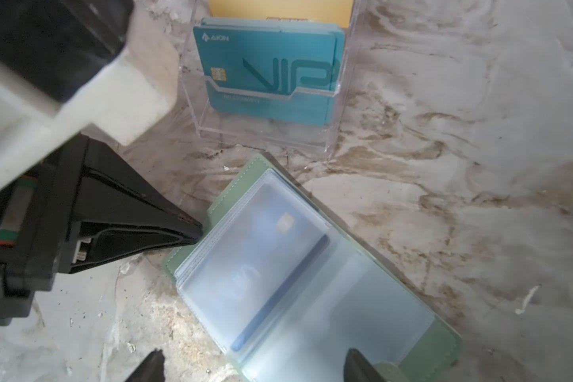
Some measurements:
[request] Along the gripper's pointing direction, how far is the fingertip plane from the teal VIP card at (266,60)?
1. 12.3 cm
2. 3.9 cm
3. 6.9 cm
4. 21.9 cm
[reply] 1. 12.3 cm
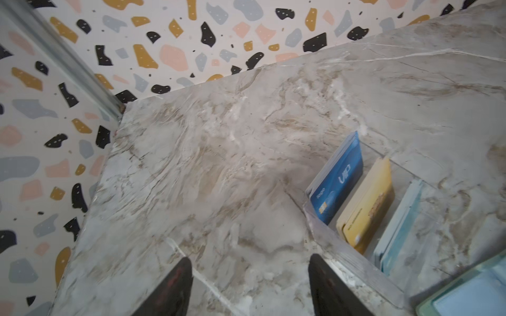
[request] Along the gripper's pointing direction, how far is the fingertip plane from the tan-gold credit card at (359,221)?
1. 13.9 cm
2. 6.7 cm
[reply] 2. 6.7 cm
